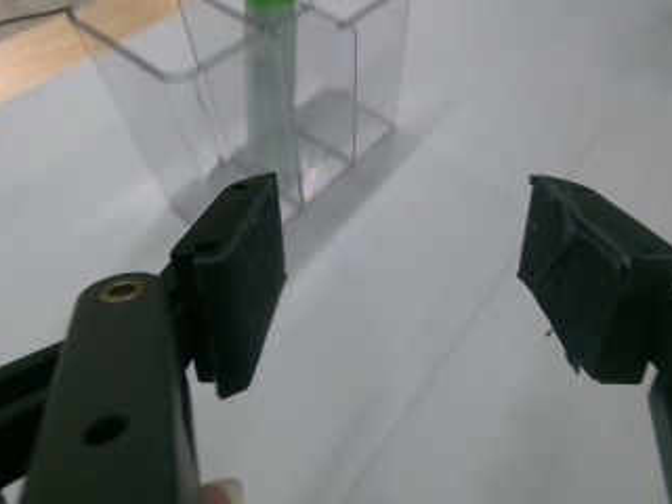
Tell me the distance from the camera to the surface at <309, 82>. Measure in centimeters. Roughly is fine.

19 cm.

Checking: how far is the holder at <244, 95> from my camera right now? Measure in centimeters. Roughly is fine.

17 cm.

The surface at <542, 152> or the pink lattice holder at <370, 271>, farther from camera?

No pink lattice holder in view.

